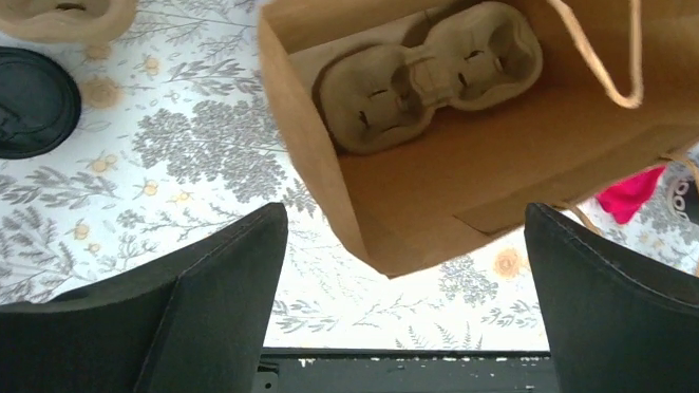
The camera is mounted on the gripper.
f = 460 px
the round black lid at [22, 93] horizontal side vs hand ... left
forward fingertip travel left to the round black lid at [22, 93] ... 7.8 inches
